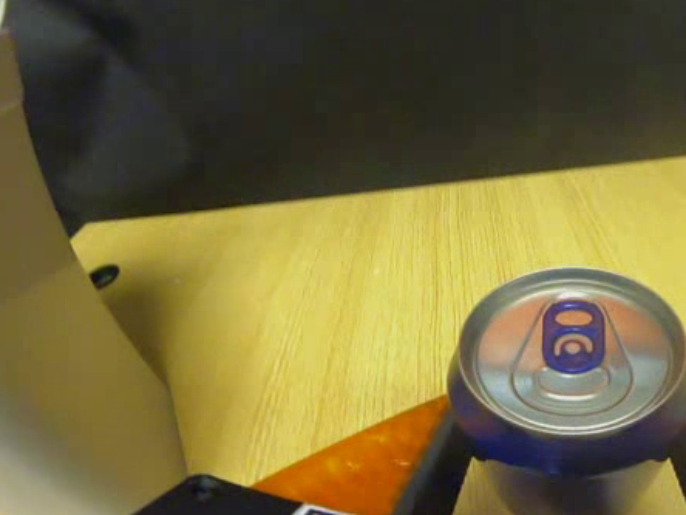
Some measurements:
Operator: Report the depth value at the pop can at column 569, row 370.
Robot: Approx. 0.103m.
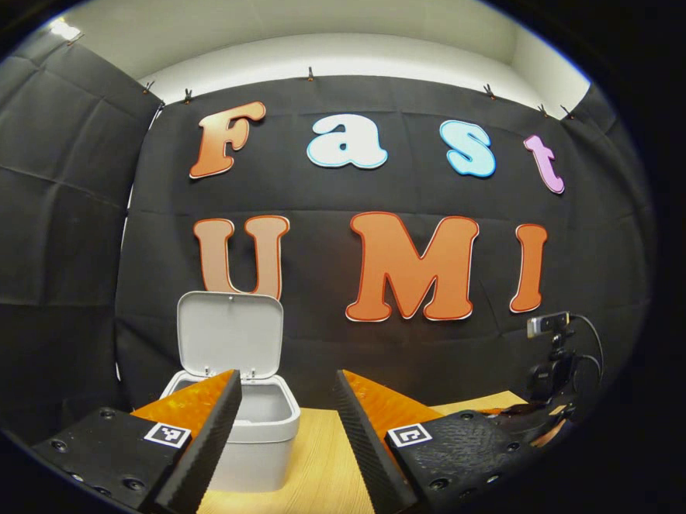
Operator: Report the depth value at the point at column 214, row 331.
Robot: Approx. 0.415m.
